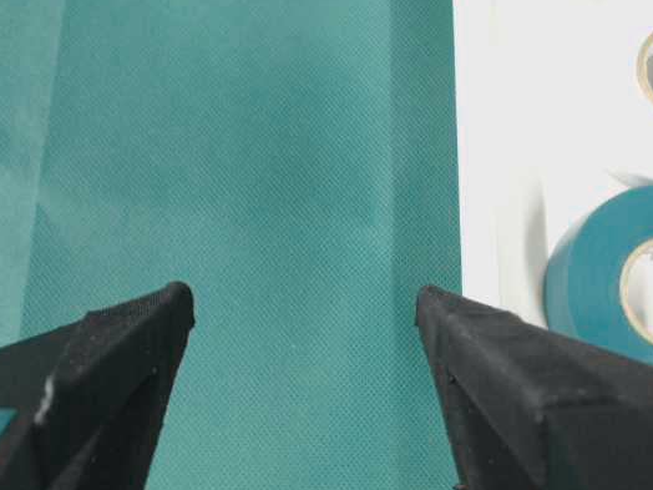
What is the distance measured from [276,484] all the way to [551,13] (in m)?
0.20

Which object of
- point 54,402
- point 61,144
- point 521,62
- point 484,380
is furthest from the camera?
point 521,62

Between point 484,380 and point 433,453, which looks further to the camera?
point 433,453

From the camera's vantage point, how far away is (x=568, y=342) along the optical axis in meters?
0.11

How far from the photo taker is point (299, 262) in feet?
0.89

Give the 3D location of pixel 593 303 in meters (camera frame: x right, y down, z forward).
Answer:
(0.083, 0.018, 0.252)

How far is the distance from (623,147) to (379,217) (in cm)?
8.3

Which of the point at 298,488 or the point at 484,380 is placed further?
the point at 298,488

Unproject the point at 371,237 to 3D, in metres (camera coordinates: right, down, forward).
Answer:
(0.015, -0.003, 0.275)

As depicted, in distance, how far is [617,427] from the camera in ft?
0.28

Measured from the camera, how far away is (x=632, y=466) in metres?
0.08

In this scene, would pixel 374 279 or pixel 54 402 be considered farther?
pixel 374 279

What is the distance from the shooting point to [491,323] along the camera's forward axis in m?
0.12

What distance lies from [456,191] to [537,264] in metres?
0.04

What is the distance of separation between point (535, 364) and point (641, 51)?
199 millimetres

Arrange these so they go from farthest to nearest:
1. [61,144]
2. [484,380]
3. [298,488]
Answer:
[61,144], [298,488], [484,380]

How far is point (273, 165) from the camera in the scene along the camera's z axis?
0.912 ft

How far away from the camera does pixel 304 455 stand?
0.25 metres

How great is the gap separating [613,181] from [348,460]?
13.6 cm

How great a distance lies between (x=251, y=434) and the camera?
0.832ft

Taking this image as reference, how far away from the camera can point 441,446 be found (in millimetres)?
259

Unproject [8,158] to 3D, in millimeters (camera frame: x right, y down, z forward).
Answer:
(-105, -28, 268)

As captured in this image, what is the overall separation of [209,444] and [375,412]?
54 millimetres
